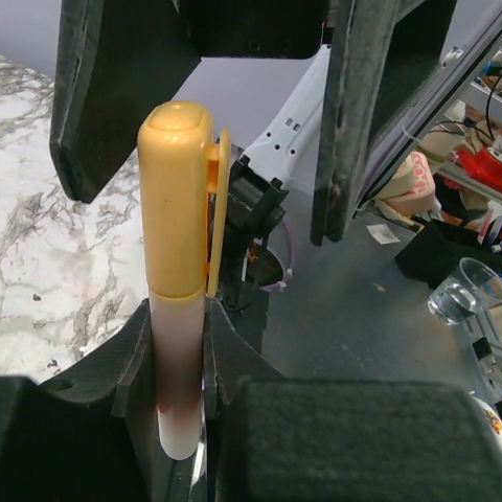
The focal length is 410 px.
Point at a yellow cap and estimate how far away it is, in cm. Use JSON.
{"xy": [182, 164], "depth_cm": 7.8}
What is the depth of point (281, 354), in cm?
51.6
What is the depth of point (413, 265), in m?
0.75
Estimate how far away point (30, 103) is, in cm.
67.1
